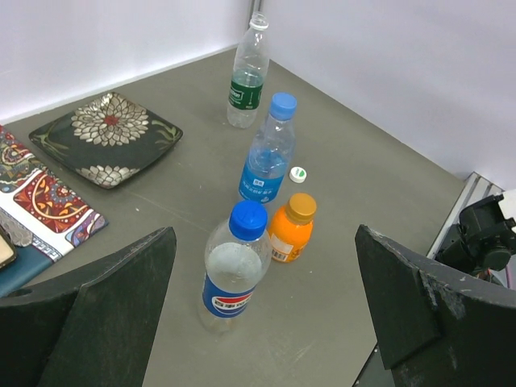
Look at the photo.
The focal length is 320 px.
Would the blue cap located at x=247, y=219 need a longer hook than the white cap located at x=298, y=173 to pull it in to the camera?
No.
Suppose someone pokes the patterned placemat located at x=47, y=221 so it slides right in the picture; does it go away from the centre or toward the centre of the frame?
Toward the centre.
